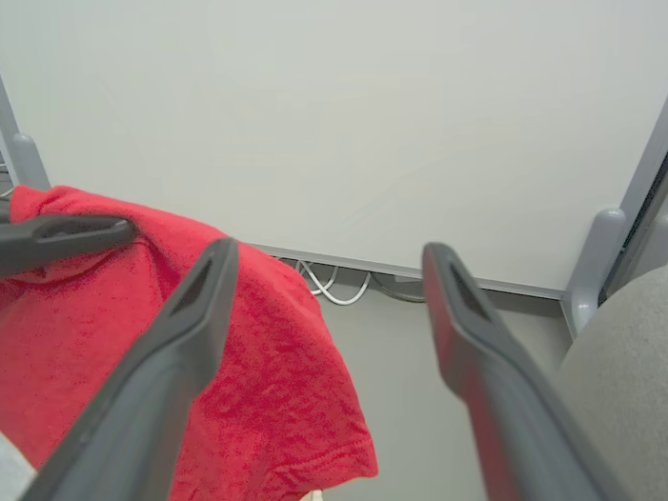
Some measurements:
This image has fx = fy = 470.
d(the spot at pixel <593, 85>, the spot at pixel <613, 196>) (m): 0.166
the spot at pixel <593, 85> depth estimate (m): 0.551
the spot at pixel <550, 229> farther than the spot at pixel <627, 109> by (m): 0.124
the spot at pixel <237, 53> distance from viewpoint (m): 0.616
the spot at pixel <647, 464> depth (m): 0.310
